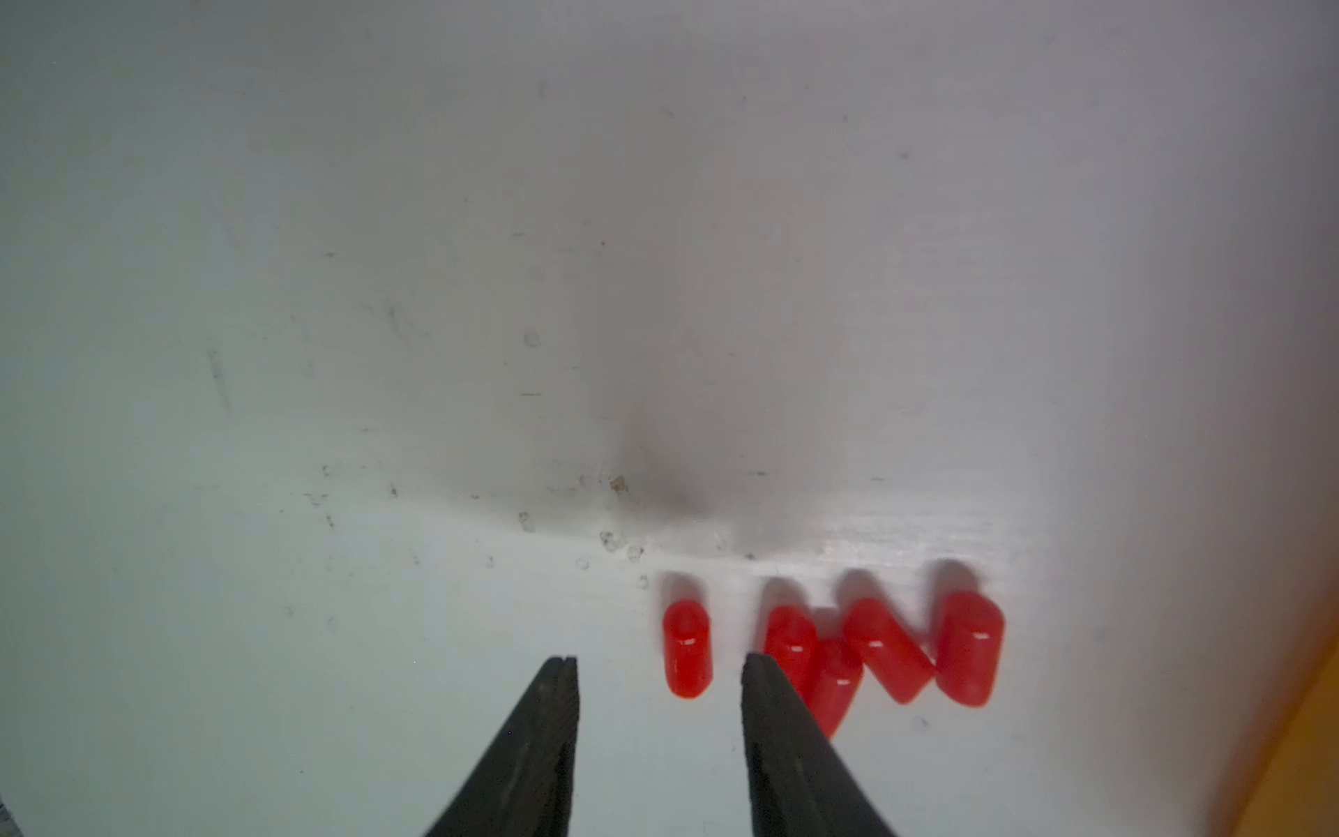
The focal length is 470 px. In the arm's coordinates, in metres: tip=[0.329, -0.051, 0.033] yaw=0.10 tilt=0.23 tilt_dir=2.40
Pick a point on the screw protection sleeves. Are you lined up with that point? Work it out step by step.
Screw protection sleeves: pixel (687, 656)
Where the gripper would land: (675, 609)
Gap right in the picture: about 0.003 m
Gap up in the picture: about -0.010 m
Picture right, in the arm's axes = (cos(yaw), sin(yaw)) = (cos(0.10), sin(0.10)) = (0.995, 0.100)
Picture up, in the arm's axes = (-sin(yaw), cos(yaw)) = (-0.100, 0.995)
Move = gap right * picture right + gap up * picture up = 0.003 * (0.995, 0.100) + (-0.010) * (-0.100, 0.995) = (0.004, -0.010) m
New position = tip + move = (0.329, -0.051) + (0.004, -0.010) = (0.333, -0.061) m
Length of the move = sqrt(0.004^2 + (-0.010)^2) = 0.011 m
Lined up (within 0.02 m)? 0.011 < 0.02, so yes
